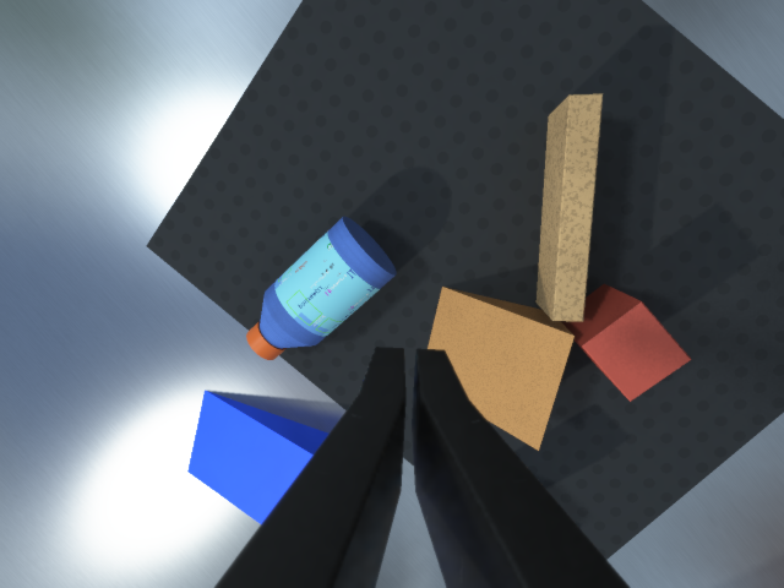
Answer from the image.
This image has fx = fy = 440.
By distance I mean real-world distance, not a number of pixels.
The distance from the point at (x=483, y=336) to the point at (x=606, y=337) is 8 cm.
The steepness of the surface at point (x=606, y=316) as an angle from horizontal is 90 degrees.
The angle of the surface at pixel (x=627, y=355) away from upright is 90 degrees.
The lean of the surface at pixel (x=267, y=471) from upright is 73 degrees.
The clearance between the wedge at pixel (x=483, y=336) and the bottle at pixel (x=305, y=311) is 4 cm.
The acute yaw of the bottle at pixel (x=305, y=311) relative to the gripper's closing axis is 44 degrees.
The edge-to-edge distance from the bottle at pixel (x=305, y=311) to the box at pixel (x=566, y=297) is 10 cm.
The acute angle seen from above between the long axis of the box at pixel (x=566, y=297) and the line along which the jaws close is 88 degrees.
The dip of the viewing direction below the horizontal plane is 77 degrees.
